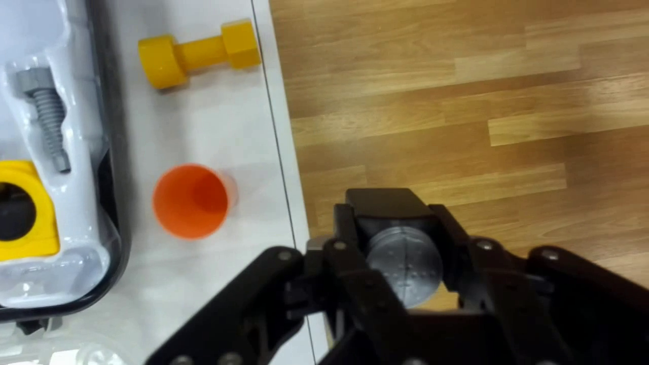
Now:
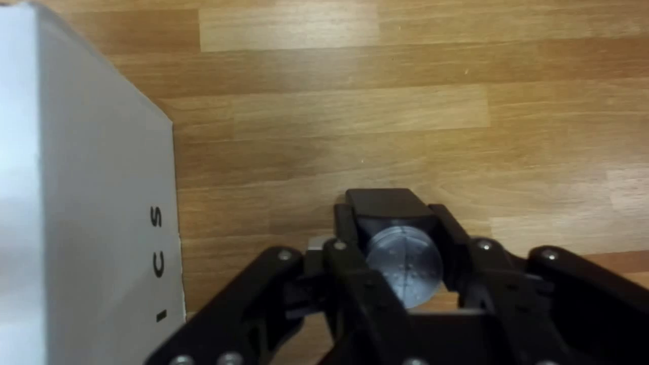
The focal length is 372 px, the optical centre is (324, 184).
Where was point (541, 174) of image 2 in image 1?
[488, 29]
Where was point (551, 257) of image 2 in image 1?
on the gripper
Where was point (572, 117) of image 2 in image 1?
out of view
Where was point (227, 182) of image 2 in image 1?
[305, 43]
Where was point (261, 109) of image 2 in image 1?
out of view
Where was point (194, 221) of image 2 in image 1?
[289, 67]
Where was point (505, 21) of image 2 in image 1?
out of view
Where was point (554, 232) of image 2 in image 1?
[494, 64]
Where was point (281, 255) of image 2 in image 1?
on the gripper
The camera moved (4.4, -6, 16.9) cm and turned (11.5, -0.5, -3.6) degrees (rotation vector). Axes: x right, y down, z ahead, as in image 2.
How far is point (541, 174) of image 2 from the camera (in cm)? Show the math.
Match in image 1: (488, 29)
Lens distortion: small
With the camera's turn undone = (488, 29) rotated by (-11.5, 0.5, 3.6) degrees = (489, 120)
Parallax in y = 120 − 174 = -54 px
Pixels from centre = 120 − 184 = -64 px
Depth = (focal length × move down − pixels from centre × move ahead) ÷ parallax = (372 × (-6) − (-64) × 16.9) ÷ (-54) = (-2232 − (-1081.6)) ÷ (-54) = -1150.4 ÷ (-54) = 21.3 cm
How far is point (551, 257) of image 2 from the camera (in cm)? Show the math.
Match in image 1: it moves with the camera, so can't triangulate
Estimated depth ≈ 11.8 cm
